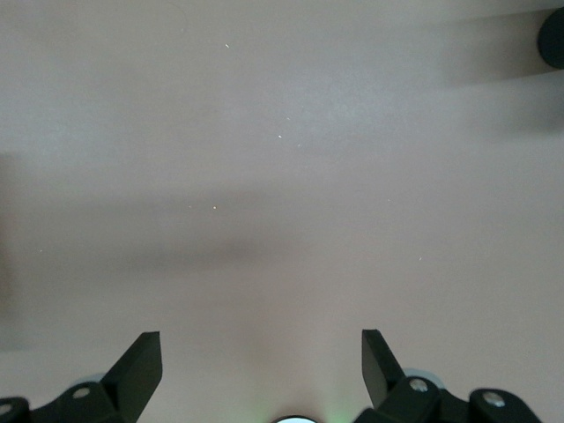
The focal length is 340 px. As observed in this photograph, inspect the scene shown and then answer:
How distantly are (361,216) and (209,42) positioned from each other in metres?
0.398

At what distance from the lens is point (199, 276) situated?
25.58 inches

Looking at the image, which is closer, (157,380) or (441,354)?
(157,380)

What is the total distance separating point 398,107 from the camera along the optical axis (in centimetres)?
58.3

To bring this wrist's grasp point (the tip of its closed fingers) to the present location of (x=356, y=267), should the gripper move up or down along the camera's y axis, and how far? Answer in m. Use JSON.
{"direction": "down", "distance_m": 0.043}

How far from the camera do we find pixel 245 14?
55.6cm

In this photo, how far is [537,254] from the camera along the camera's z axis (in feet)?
2.069

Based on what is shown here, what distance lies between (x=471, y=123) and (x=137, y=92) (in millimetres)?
579

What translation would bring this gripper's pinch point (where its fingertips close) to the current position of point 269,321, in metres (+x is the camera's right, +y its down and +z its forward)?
(-0.018, 0.152, 0.503)

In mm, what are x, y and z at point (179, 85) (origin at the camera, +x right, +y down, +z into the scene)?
(-179, -217, 581)

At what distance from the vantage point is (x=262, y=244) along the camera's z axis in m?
0.635

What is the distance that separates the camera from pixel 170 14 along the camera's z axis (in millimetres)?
558

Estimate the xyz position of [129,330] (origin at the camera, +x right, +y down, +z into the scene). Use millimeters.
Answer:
(-309, 236, 676)

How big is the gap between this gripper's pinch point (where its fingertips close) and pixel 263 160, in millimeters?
467

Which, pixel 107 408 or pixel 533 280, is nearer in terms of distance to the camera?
pixel 107 408

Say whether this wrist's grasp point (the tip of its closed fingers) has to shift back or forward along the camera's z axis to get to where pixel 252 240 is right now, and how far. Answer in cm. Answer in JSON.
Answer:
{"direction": "forward", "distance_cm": 47.0}

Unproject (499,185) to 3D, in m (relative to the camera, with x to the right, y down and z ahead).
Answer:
(0.386, -0.049, 0.606)

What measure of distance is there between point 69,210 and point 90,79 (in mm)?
238

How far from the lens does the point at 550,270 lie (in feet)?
2.089

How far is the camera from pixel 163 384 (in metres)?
0.700

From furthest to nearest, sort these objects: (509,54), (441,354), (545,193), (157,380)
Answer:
(441,354)
(545,193)
(509,54)
(157,380)

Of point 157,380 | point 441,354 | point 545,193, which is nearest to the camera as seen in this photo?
point 157,380

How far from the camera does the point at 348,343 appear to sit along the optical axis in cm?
67.4

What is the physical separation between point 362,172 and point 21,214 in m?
0.634

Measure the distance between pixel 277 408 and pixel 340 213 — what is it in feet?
1.419

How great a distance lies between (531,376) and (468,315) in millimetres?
194
